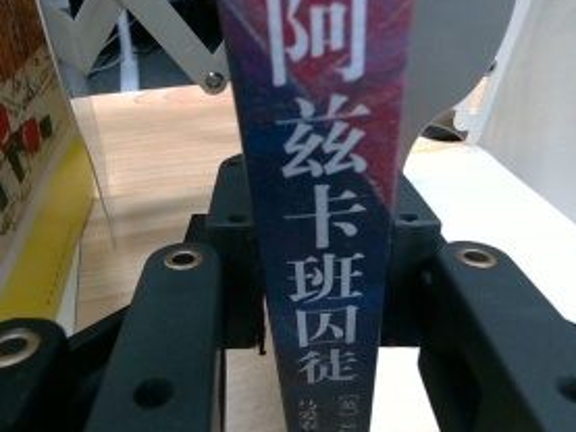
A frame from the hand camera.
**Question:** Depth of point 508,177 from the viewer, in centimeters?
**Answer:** Approx. 25.6cm.

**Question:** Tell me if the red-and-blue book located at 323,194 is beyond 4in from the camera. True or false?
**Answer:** False.

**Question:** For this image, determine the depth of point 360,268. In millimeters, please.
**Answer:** Approx. 68mm.

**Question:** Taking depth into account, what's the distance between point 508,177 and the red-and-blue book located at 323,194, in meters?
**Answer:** Approx. 0.232m.

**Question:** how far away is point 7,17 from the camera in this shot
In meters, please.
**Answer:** Approx. 0.132m.

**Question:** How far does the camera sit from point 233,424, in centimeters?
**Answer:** Approx. 14.7cm.

